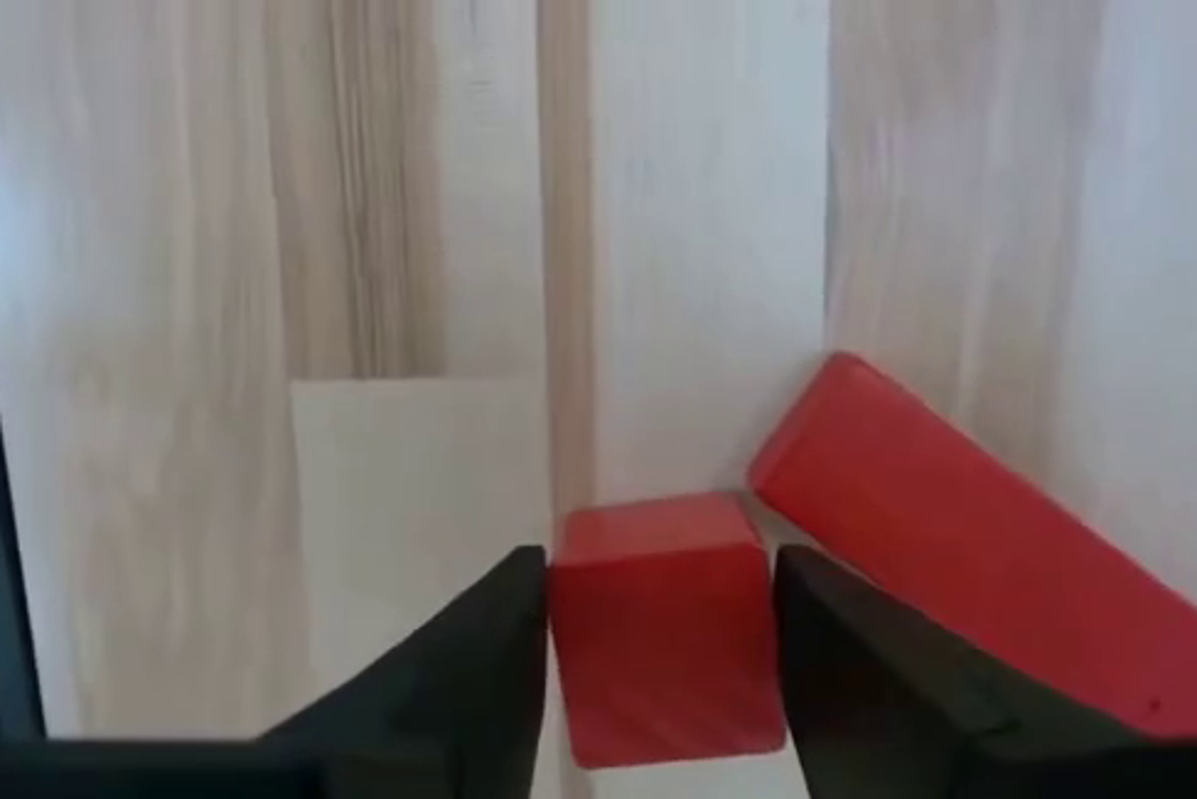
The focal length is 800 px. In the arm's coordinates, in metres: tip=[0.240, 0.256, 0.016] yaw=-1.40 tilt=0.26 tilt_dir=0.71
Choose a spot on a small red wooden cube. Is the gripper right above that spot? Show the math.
Small red wooden cube: pixel (662, 625)
Spot straight below the gripper: (657, 585)
Offset right in the picture ≈ 0.002 m
Offset up in the picture ≈ -0.002 m
Picture right, in the arm's axes = (cos(yaw), sin(yaw)) = (cos(-1.40), sin(-1.40)) = (0.170, -0.985)
Picture up, in the arm's axes = (-sin(yaw), cos(yaw)) = (0.985, 0.170)
Move = offset right · picture right + offset up · picture up = 0.002 · (0.170, -0.985) + (-0.002) · (0.985, 0.170) = (-0.002, -0.002) m
Goal = tip + move = (0.240, 0.256) + (-0.002, -0.002) = (0.238, 0.254) m
Length of the move = √((-0.002)² + (-0.002)²) = 0.003 m
Lined up (within 0.02 m)? 0.003 < 0.02, so yes
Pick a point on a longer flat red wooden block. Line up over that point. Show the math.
Longer flat red wooden block: pixel (1004, 578)
Spot straight below the gripper: (657, 585)
Offset right in the picture ≈ 0.048 m
Offset up in the picture ≈ 0.001 m
Picture right, in the arm's axes = (cos(yaw), sin(yaw)) = (cos(-1.40), sin(-1.40)) = (0.170, -0.985)
Picture up, in the arm's axes = (-sin(yaw), cos(yaw)) = (0.985, 0.170)
Move = offset right · picture right + offset up · picture up = 0.048 · (0.170, -0.985) + 0.001 · (0.985, 0.170) = (0.009, -0.047) m
Goal = tip + move = (0.240, 0.256) + (0.009, -0.047) = (0.249, 0.209) m
Length of the move = √(0.009² + (-0.047)²) = 0.048 m
Lined up to begin with (within 0.02 m)? 0.048 ≥ 0.02, so no
